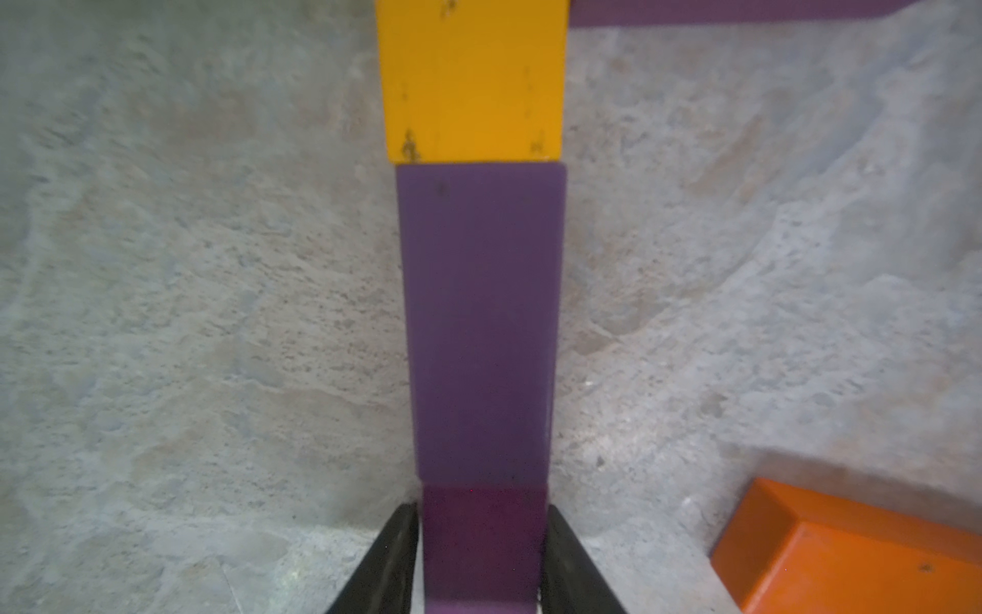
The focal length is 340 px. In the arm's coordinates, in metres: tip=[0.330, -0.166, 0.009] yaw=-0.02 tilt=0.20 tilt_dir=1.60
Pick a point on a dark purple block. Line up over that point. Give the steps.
Dark purple block: at (482, 525)
Where the gripper would land: (477, 517)
Error right in the image ≈ 0.002 m
Error up in the image ≈ 0.011 m, ignoring height (the point only appears below the landing spot because of the viewpoint)
Image right, in the arm's axes = (cos(yaw), sin(yaw)) = (cos(-0.02), sin(-0.02)) = (1.000, -0.020)
Image up, in the arm's axes = (-sin(yaw), cos(yaw)) = (0.020, 1.000)
Move = error right * image right + error up * image up = 0.002 * (1.000, -0.020) + 0.011 * (0.020, 1.000) = (0.002, 0.011) m
Goal = tip + move = (0.330, -0.166) + (0.002, 0.011) = (0.332, -0.155) m
Distance to move = sqrt(0.002^2 + 0.011^2) = 0.011 m
Lined up to begin with (within 0.02 m)? 0.011 < 0.02, so yes
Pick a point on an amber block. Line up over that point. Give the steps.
Amber block: at (809, 551)
Where the gripper would land: (477, 517)
Error right in the image ≈ 0.076 m
Error up in the image ≈ 0.006 m, ignoring height (the point only appears below the landing spot because of the viewpoint)
Image right, in the arm's axes = (cos(yaw), sin(yaw)) = (cos(-0.02), sin(-0.02)) = (1.000, -0.020)
Image up, in the arm's axes = (-sin(yaw), cos(yaw)) = (0.020, 1.000)
Move = error right * image right + error up * image up = 0.076 * (1.000, -0.020) + 0.006 * (0.020, 1.000) = (0.076, 0.004) m
Goal = tip + move = (0.330, -0.166) + (0.076, 0.004) = (0.406, -0.162) m
Distance to move = sqrt(0.076^2 + 0.004^2) = 0.076 m
Lined up to begin with (within 0.02 m)? 0.076 >= 0.02, so no
